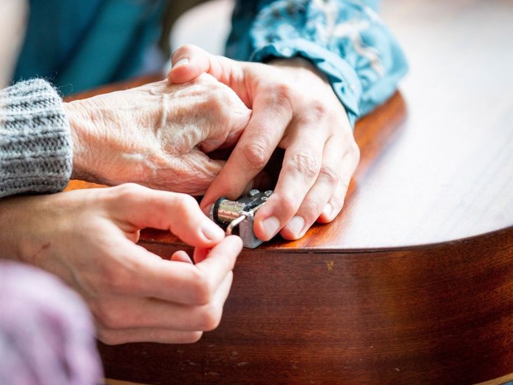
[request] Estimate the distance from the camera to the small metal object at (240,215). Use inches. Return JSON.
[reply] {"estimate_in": 24.5}
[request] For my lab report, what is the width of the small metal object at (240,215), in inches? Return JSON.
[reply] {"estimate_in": 1.4}
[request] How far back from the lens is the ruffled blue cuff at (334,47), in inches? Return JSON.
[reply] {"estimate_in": 30.6}
